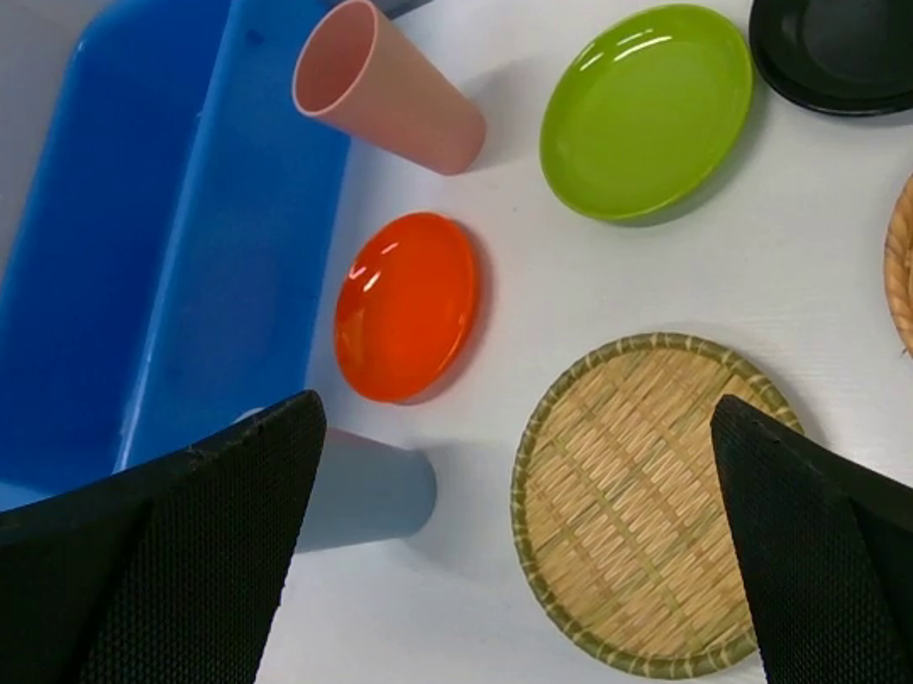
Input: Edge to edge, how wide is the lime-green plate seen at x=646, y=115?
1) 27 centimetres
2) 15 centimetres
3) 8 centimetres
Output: 2)
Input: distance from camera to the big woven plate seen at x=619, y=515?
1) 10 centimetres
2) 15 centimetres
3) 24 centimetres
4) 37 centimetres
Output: 4)
